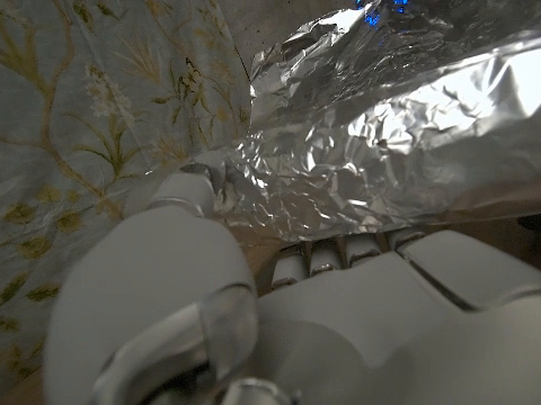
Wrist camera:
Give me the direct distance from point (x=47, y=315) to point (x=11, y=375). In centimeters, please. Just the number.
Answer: 6.9
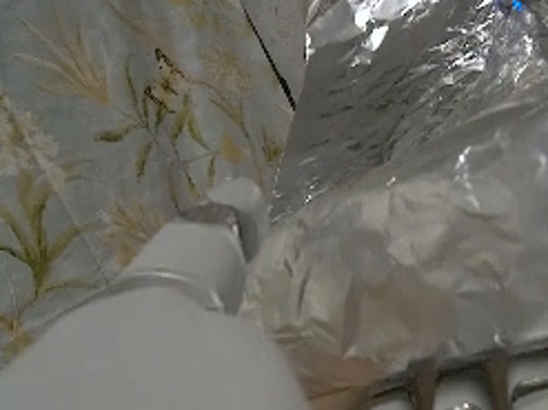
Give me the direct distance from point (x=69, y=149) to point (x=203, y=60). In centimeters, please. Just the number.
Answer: 27.1
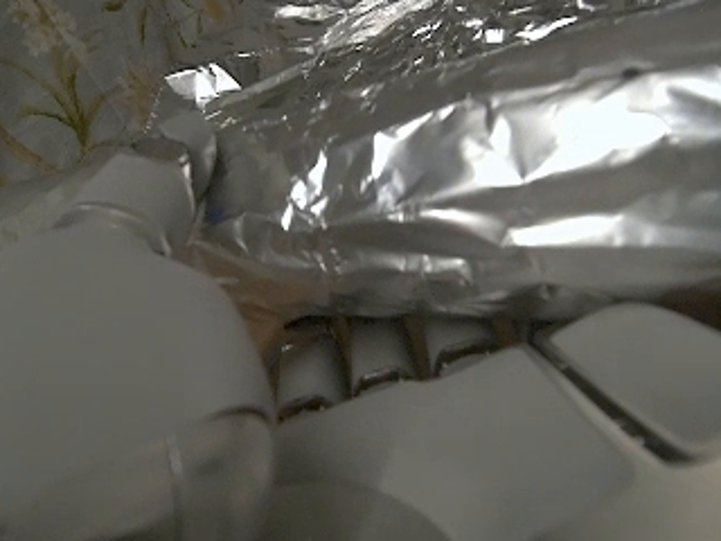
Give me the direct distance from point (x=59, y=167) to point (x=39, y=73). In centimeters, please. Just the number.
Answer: 9.3
